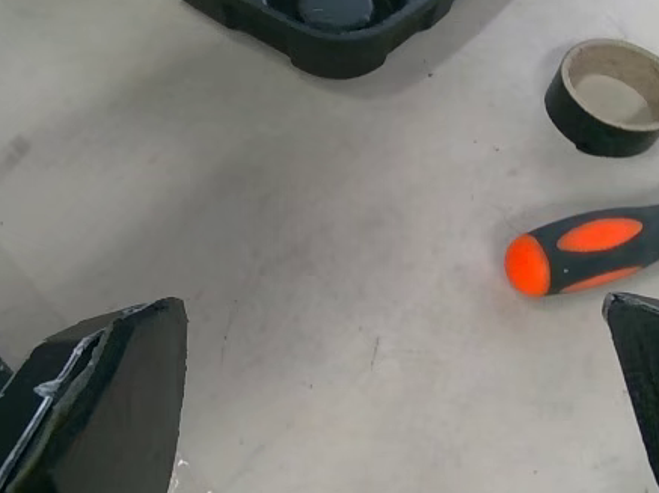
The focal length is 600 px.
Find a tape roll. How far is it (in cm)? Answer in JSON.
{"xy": [611, 119], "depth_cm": 25.0}
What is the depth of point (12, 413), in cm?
6.2
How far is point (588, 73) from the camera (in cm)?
26.0
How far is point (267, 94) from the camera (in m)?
0.25
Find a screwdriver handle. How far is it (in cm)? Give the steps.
Location: (587, 251)
Opposite edges: (615, 208), (634, 272)
Size in the image = √((634 - 615)² + (272 - 208)²) = 67 px
True size ≈ 2.4 cm
Depth = focal length × true size / size in the image = 600 × 2.4 / 67 = 21.5 cm
